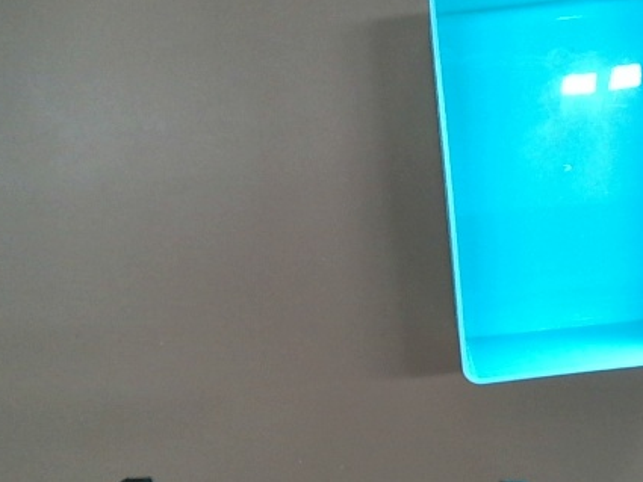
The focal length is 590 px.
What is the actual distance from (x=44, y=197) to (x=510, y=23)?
461 mm

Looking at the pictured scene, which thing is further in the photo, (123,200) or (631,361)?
(123,200)

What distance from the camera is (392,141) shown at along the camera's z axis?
543mm

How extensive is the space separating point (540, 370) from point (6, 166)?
0.52m

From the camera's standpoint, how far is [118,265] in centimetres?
58.0

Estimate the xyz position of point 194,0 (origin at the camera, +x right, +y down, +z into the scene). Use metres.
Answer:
(-0.112, -0.214, 0.549)

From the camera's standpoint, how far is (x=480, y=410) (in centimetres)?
55.7

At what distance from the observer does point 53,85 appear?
1.870 feet

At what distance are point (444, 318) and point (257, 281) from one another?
0.597 ft

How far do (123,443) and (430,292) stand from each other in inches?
13.64

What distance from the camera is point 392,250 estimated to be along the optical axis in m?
0.55

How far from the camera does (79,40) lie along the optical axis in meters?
0.56

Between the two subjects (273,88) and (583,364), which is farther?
(273,88)

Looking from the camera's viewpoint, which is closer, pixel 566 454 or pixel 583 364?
pixel 583 364

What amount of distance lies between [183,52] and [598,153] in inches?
15.32

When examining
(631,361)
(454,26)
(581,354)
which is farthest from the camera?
(454,26)

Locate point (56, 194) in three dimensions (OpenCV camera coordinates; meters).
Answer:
(-0.250, -0.043, 0.580)

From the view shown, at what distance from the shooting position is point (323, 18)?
539 millimetres

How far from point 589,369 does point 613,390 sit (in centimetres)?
13.3

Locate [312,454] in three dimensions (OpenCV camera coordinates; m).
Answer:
(-0.009, 0.215, 0.579)

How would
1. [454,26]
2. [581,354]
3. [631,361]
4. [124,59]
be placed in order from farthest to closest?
[124,59], [454,26], [581,354], [631,361]

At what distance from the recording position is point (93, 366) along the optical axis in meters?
0.59

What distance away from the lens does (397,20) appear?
53.3cm
